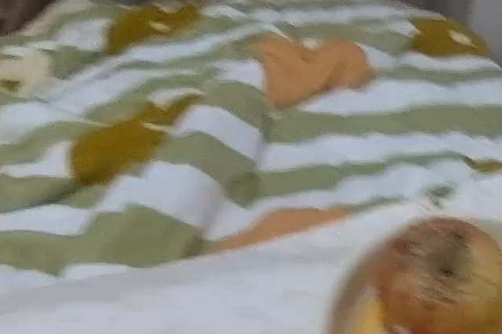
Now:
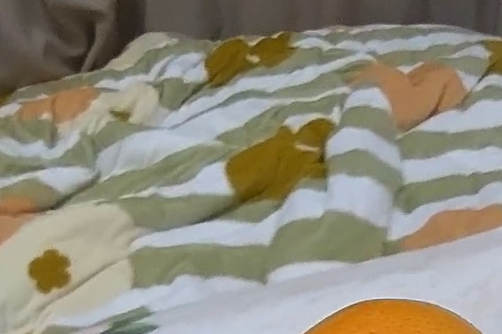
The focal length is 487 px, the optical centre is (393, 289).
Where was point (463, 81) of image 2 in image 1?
[370, 59]
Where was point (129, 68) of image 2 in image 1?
[36, 34]
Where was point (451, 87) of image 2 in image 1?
[350, 65]
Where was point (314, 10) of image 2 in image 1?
out of view
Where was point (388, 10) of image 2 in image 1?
out of view
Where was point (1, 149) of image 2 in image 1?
out of view
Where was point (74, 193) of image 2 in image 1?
out of view
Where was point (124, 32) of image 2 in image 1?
out of view
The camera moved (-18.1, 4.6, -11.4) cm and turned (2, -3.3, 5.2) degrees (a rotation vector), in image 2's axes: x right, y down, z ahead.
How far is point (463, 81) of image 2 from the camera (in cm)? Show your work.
Same point in image 1: (370, 59)
Lens distortion: too large to triangulate
Estimated depth: about 95.1 cm
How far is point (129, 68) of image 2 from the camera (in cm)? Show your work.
Same point in image 1: (36, 34)
Lens distortion: too large to triangulate
Estimated depth: about 93.1 cm
